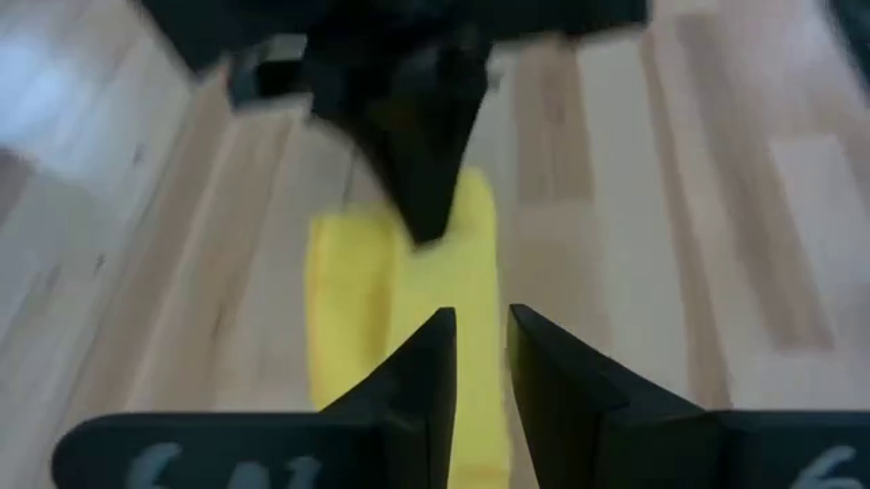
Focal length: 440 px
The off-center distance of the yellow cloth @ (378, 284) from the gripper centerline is 3.9 cm to the left.
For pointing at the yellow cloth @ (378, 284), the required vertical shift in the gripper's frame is down.
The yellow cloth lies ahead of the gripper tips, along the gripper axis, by 9.4 cm.
